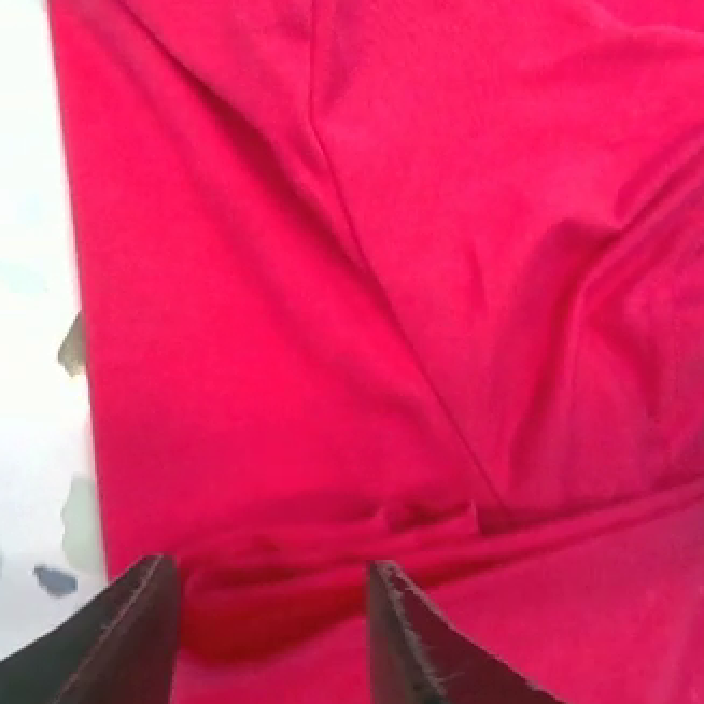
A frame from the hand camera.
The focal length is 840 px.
1. What's the remaining forward stroke to the cloth at column 453, row 203? Roughly is fine. Write numbers in words.
five inches
2. Quick one: lateral offset from the jaws to the cloth at column 453, row 203? Roughly is fine. Write numbers in words.
two inches to the right
